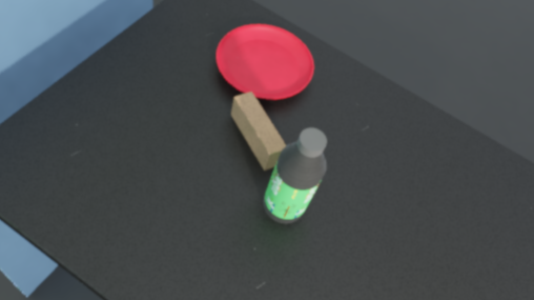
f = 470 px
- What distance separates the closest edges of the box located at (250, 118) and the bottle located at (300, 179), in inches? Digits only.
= 1.1
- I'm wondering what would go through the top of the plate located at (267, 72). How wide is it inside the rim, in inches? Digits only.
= 6.1
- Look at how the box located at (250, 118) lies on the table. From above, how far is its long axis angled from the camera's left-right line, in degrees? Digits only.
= 61
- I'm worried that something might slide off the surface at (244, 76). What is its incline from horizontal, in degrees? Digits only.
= 0
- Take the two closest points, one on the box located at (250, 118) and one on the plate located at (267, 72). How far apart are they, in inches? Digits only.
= 0.5
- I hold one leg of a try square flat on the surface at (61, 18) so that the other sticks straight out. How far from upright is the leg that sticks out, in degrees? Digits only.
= 90
